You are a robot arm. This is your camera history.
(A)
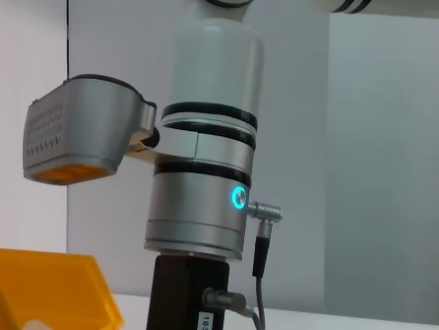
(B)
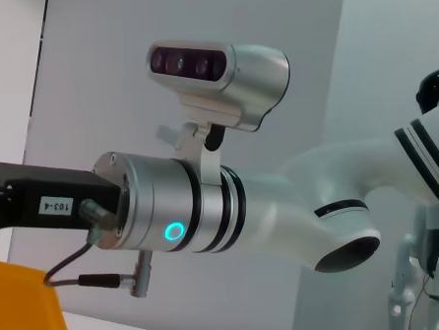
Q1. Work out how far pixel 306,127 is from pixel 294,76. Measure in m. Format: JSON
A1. {"estimate_m": 0.07}

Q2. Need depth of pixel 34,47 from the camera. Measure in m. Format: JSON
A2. {"estimate_m": 0.81}

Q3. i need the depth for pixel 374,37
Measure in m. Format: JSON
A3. {"estimate_m": 2.55}

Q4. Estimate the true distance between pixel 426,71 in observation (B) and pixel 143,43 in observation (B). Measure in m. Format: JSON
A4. {"estimate_m": 1.98}

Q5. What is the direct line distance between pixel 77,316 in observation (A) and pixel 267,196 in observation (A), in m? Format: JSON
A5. {"estimate_m": 0.39}

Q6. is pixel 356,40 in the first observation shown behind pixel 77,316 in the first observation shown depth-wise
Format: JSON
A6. {"estimate": true}

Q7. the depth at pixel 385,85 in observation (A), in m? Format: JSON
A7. {"estimate_m": 2.71}

